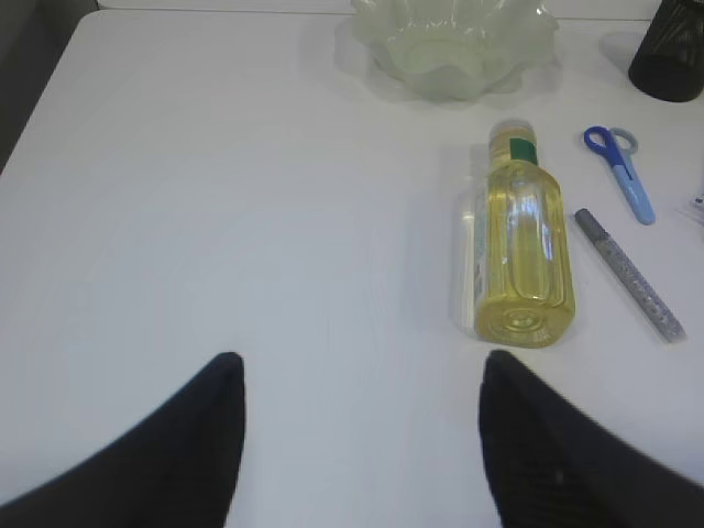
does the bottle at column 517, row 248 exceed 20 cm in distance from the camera Yep
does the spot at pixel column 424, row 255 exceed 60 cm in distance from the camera Nope
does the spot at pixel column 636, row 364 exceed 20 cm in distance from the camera Yep
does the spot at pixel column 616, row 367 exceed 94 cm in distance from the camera Nope
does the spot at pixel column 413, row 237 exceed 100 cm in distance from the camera Nope
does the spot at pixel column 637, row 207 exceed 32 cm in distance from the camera Yep
